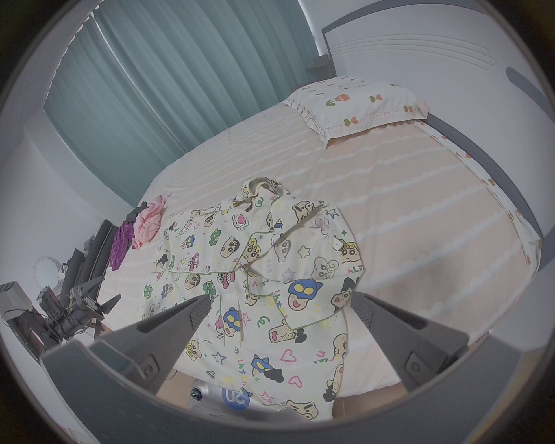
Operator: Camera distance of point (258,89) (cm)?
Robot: 108.4
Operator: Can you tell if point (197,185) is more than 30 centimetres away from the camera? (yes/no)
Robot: Yes.
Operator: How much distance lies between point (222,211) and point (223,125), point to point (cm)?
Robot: 138.0
